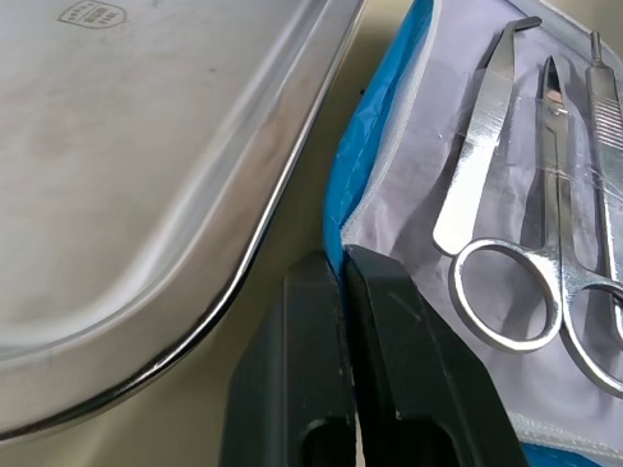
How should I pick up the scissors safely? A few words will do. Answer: By the finger loops, blades closed.
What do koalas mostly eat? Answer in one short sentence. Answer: Koalas mostly eat eucalyptus leaves.
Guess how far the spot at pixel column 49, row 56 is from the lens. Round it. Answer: 17 centimetres
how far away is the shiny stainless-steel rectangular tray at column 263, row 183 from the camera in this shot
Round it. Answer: 10 centimetres
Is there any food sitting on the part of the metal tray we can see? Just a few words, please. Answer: No, it looks empty.
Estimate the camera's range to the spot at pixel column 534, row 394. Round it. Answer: 10 centimetres
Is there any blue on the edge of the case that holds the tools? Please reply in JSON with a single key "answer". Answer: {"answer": "yes"}
